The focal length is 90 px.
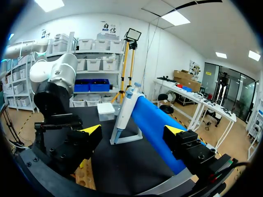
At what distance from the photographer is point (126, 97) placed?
0.743 ft

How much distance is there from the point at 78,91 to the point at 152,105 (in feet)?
5.699

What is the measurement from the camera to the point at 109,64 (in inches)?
61.98

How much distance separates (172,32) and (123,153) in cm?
360.9

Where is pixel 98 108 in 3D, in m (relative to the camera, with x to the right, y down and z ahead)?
(-0.225, 0.080, 0.531)

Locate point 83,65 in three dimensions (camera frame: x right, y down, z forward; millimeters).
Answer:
(-957, -581, 1387)

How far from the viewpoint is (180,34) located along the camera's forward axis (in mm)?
2263

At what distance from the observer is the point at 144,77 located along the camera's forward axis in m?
2.557

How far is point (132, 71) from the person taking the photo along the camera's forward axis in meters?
2.374

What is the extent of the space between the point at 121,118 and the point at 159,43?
2963 mm

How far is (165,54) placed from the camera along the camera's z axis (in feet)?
8.615

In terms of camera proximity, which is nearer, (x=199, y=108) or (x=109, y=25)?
(x=199, y=108)

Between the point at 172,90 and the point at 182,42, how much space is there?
2627mm

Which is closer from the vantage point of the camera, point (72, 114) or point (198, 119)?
point (72, 114)

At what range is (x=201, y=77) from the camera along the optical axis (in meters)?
4.098

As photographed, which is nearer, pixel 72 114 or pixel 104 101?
pixel 72 114

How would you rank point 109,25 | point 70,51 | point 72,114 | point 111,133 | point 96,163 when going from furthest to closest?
point 109,25, point 70,51, point 111,133, point 96,163, point 72,114

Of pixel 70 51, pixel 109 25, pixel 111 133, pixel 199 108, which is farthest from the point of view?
pixel 109 25

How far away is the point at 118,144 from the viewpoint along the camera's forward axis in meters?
0.359

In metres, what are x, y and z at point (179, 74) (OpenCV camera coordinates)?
(1.659, -0.756, 2.754)

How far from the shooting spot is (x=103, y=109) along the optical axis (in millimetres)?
528

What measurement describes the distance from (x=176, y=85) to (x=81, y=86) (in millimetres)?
2168

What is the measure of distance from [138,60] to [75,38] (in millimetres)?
1813
